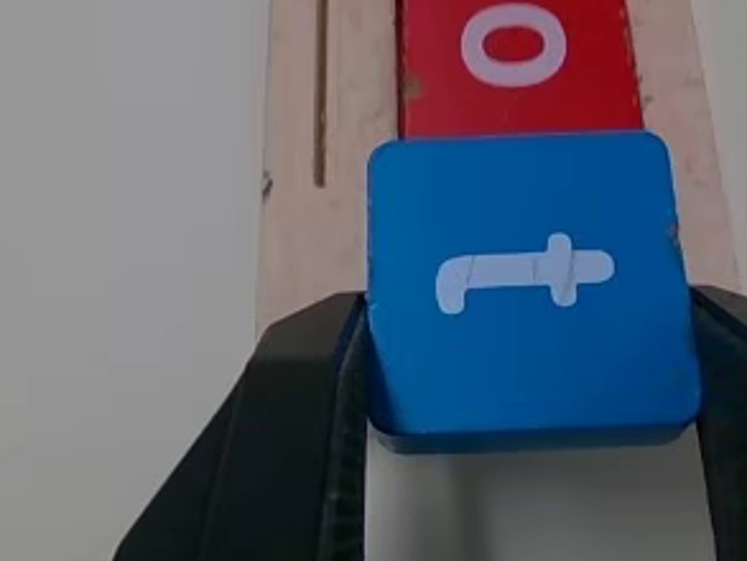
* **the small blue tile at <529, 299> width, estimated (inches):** 1.2
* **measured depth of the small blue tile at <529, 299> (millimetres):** 95
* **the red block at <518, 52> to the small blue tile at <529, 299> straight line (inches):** 1.7
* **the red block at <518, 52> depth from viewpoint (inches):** 5.0
